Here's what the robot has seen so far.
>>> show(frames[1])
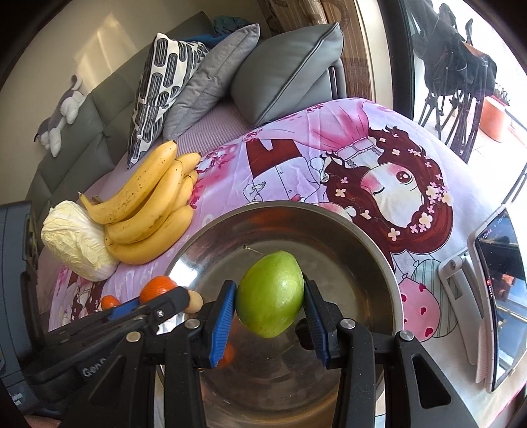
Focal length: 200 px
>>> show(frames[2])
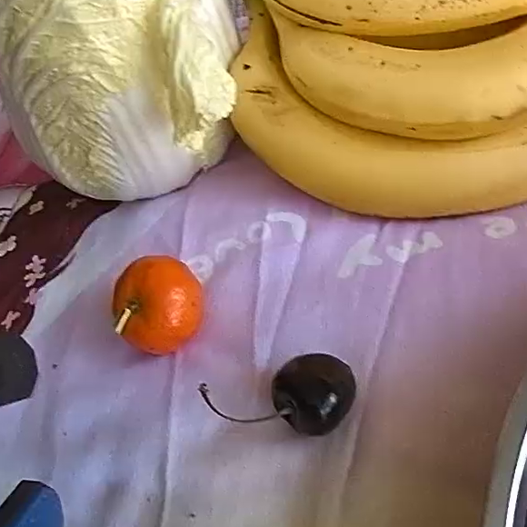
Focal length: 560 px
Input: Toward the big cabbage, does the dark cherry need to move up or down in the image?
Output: up
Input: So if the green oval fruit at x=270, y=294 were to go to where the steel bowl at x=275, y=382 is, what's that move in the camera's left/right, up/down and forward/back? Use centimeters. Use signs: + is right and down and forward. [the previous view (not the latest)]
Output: [+0.6, +10.1, +4.2]
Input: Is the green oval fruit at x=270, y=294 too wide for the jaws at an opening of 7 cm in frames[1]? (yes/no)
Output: no
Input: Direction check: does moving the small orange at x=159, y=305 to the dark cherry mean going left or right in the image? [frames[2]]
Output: right
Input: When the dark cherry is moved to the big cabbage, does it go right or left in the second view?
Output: left
